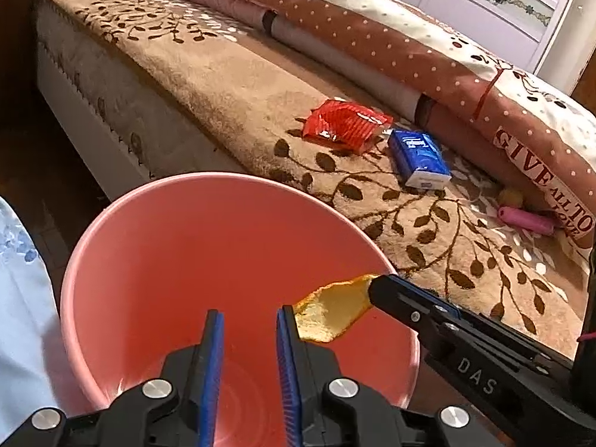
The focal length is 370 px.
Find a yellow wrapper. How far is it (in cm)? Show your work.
Pixel: (325, 314)
Opposite edges: (325, 286), (351, 325)
Size in the image = sqrt((351 - 325)**2 + (325 - 286)**2) = 47 px
Physical size ~ 2.8 cm
Distance from the camera = focal length * physical size / size in the image = 370 * 2.8 / 47 = 22.0 cm
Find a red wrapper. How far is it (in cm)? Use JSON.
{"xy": [348, 123], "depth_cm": 38.0}
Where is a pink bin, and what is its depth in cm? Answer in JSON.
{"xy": [180, 247], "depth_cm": 28.8}
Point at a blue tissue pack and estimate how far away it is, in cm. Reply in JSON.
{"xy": [418, 158], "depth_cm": 36.3}
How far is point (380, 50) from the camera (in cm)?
46.0
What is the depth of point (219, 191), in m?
0.281
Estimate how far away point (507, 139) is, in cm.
36.0
